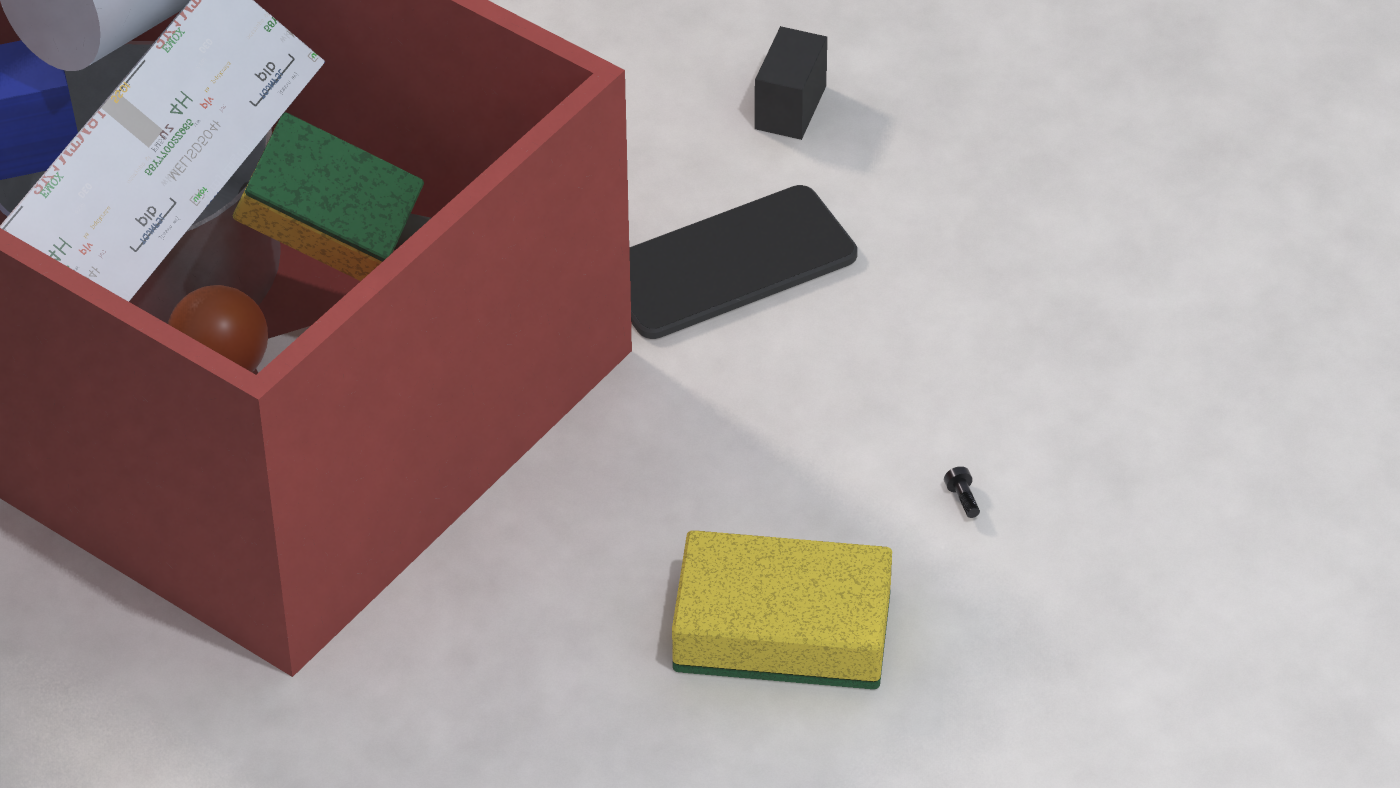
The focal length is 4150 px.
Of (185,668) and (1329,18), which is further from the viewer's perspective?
(1329,18)

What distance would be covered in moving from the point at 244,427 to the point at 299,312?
32.2 cm

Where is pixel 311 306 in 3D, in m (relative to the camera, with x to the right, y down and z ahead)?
(-0.226, -0.051, 2.414)

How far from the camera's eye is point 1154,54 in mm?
2561

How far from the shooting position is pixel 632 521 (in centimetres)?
230.4

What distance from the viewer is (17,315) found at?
7.128 feet

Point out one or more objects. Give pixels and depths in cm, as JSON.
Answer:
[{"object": "sponge", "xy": [328, 198], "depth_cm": 225.5}]

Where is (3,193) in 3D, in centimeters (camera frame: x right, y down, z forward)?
(-40.7, -11.7, 242.8)

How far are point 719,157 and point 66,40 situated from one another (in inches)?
16.99

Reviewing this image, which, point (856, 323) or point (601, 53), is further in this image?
point (601, 53)

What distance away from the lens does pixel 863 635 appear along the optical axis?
220.1 centimetres

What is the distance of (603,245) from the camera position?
2.303 m

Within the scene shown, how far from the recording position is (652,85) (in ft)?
8.348

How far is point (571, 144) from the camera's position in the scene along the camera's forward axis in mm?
2219

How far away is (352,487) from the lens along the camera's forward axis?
2.190 meters

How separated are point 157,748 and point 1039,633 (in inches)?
18.79

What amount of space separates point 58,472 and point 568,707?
30.7 cm

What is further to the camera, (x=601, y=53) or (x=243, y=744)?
(x=601, y=53)
